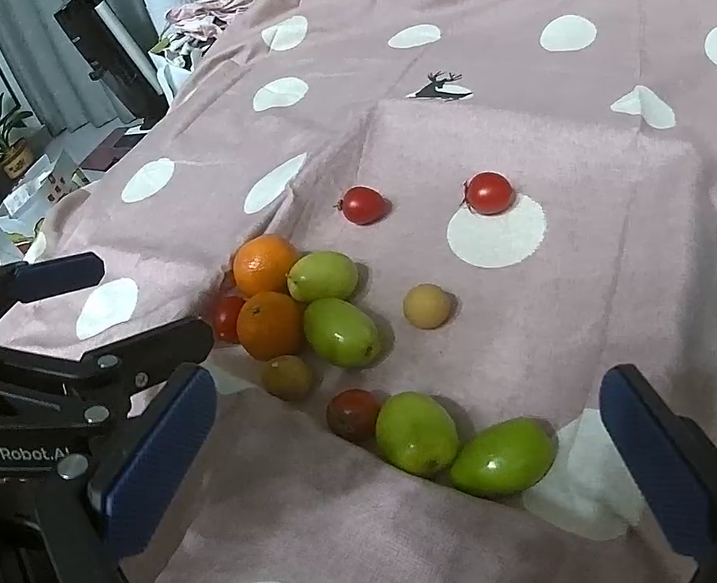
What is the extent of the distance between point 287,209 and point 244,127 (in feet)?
0.677

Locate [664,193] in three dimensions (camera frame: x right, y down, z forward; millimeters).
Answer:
(198, -60, 245)

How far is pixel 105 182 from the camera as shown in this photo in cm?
49.6

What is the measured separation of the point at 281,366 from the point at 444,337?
9.5cm

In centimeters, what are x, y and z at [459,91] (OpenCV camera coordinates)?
(9.8, -19.9, 41.8)

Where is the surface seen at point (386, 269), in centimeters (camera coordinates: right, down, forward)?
(1.9, -1.5, 30.9)

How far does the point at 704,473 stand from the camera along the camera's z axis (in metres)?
0.060

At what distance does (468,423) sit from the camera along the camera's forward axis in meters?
0.225

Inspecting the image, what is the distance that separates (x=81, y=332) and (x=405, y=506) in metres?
0.312

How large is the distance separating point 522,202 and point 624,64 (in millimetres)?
238

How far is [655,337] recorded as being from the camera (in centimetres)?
18.8

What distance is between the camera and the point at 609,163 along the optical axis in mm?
284

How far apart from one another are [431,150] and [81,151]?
1.934m

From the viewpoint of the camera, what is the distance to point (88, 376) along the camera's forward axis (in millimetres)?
118

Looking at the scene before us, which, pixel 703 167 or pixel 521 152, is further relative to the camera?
pixel 521 152

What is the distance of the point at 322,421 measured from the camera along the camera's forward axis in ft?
0.811

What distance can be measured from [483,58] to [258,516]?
1.598 feet

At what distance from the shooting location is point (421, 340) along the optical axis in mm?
266

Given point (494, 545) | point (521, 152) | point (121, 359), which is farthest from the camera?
point (521, 152)

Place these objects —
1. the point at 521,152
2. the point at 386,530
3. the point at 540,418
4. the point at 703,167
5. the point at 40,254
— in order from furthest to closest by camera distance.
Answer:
1. the point at 40,254
2. the point at 521,152
3. the point at 703,167
4. the point at 540,418
5. the point at 386,530

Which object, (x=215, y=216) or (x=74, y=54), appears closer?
(x=215, y=216)

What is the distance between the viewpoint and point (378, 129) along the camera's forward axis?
0.379 meters

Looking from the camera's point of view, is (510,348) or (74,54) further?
(74,54)
